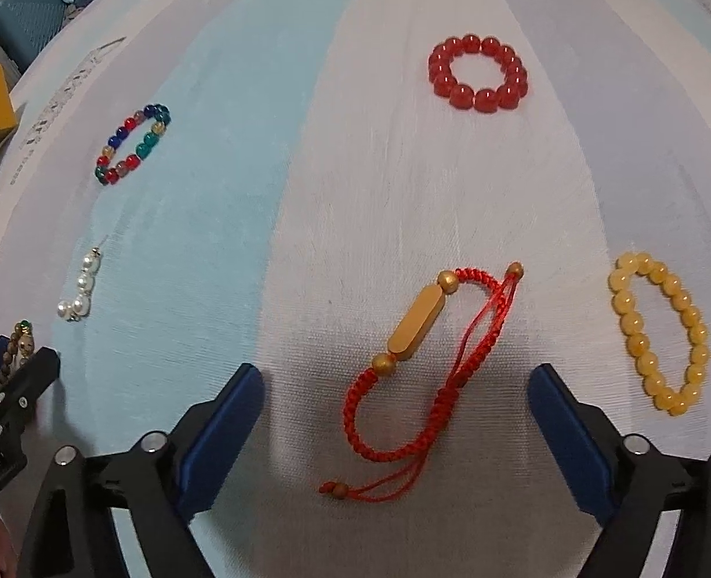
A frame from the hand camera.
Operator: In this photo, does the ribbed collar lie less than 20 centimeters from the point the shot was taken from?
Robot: Not found.
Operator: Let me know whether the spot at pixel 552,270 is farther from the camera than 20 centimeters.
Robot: No.
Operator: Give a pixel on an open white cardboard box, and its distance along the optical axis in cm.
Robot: No open white cardboard box in this image.
